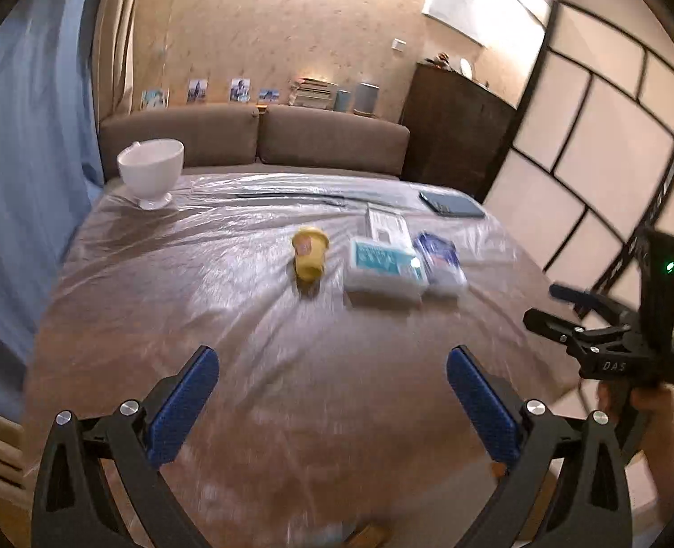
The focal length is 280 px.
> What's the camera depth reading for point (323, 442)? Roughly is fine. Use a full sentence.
The distance between the camera and point (323, 442) comes out to 13 cm.
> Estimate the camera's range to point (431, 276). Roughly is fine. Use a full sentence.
The distance between the camera and point (431, 276) comes out to 25 cm.
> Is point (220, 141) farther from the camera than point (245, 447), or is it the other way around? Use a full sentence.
Seen from the camera, of point (220, 141) and point (245, 447) the further one is point (220, 141).
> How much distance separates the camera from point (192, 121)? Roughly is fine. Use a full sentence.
By my estimate, point (192, 121) is 110 cm from the camera.
